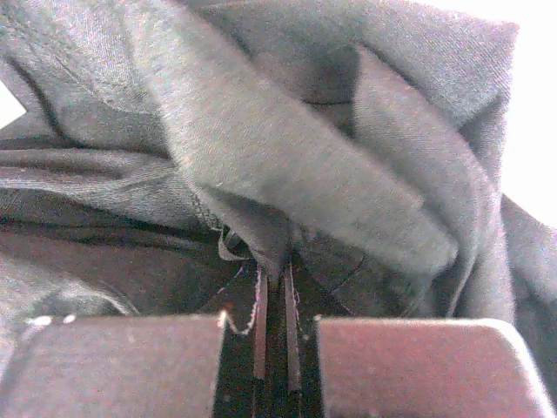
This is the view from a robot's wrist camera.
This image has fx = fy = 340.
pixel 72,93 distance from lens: 5.6 inches
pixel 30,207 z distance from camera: 5.5 inches
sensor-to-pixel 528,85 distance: 4.9 inches
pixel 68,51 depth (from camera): 5.2 inches
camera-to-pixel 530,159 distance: 5.1 inches
